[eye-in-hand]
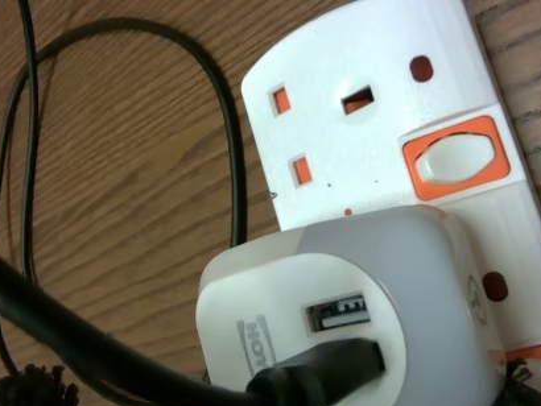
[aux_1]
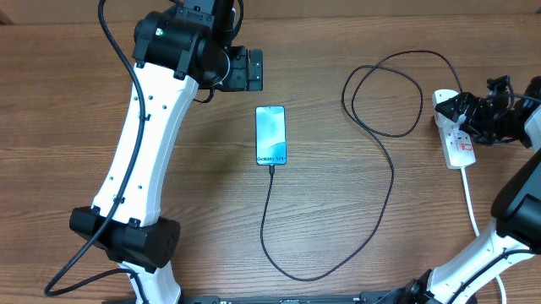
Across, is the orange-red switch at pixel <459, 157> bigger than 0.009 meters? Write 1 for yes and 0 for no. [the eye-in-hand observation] 1
